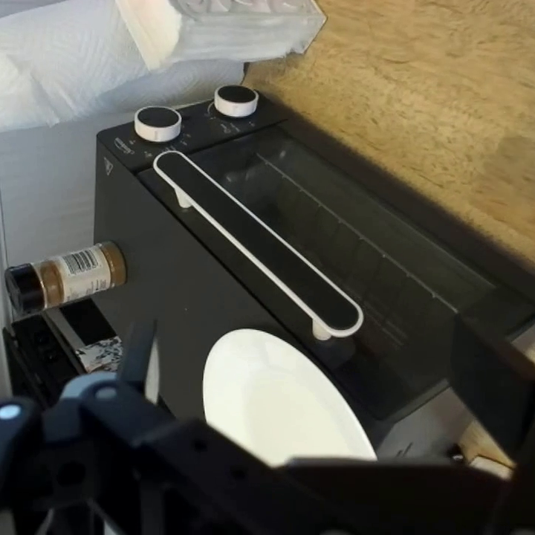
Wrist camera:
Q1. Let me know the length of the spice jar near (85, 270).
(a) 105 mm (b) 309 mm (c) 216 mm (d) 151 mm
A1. (a) 105 mm

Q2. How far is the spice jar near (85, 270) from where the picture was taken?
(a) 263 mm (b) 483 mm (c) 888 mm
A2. (b) 483 mm

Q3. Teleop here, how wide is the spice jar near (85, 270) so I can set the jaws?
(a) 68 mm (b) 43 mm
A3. (b) 43 mm

